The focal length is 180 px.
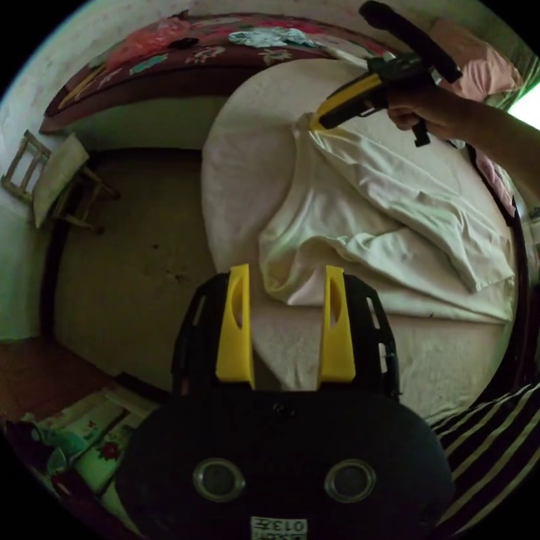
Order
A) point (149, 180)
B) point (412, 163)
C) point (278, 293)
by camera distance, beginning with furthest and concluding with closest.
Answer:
point (149, 180), point (412, 163), point (278, 293)

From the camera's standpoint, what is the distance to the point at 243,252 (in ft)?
0.64

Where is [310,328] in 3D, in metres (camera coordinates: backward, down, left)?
(-0.187, 0.063, -0.043)

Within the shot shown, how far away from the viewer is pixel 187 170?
1035mm

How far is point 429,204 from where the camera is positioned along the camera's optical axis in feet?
0.73

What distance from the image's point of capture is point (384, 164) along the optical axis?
224 millimetres

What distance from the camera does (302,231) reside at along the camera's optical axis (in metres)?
0.20

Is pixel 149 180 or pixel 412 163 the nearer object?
pixel 412 163

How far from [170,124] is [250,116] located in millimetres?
780

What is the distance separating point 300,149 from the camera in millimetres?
214

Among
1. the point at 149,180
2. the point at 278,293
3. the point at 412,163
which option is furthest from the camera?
the point at 149,180

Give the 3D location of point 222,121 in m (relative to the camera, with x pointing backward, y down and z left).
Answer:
(-0.219, -0.223, 0.077)

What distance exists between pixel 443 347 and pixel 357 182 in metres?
0.30

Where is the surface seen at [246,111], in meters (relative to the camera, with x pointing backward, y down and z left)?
(-0.225, -0.250, 0.043)

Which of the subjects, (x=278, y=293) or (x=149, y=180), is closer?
(x=278, y=293)

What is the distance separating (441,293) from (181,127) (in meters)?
1.11

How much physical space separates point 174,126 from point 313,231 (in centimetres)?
95.9

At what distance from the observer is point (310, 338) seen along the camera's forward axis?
0.18 meters

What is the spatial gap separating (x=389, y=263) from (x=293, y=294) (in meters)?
0.12

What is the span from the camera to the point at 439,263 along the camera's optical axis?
200mm

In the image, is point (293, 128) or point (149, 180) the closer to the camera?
point (293, 128)

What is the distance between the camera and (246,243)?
0.20m
